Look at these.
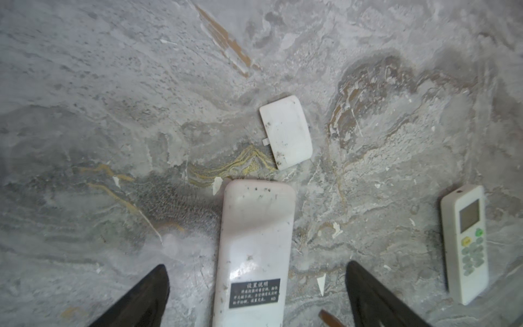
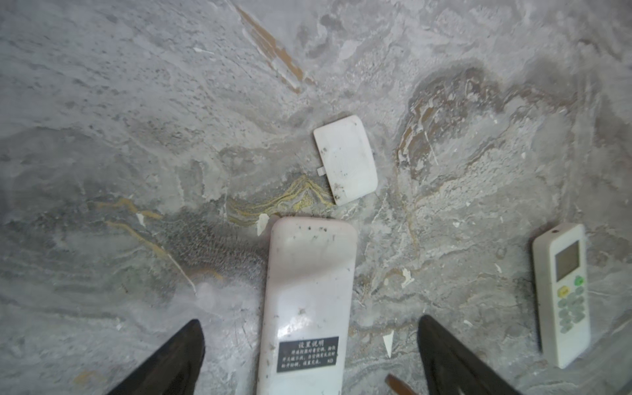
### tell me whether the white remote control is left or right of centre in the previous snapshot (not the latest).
right

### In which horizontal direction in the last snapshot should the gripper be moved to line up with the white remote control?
right

